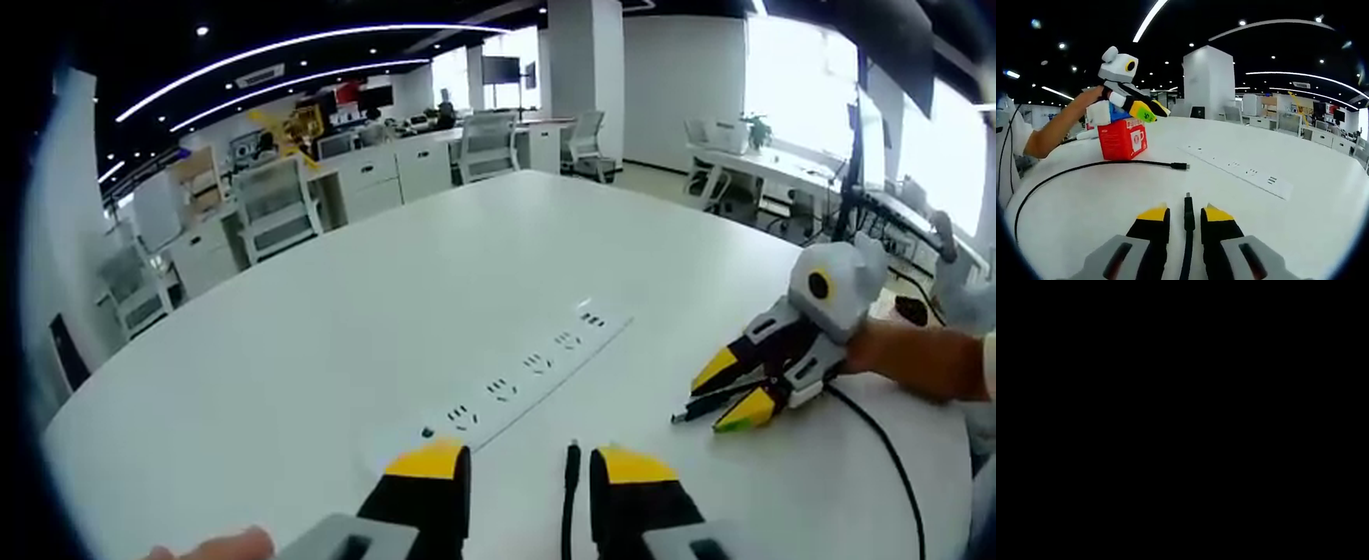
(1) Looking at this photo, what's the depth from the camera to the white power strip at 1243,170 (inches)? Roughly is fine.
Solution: 8 in
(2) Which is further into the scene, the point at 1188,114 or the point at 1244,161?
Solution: the point at 1188,114
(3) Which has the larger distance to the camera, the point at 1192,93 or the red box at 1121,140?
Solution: the point at 1192,93
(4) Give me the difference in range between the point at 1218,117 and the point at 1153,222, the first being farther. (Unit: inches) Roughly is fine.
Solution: 95 in
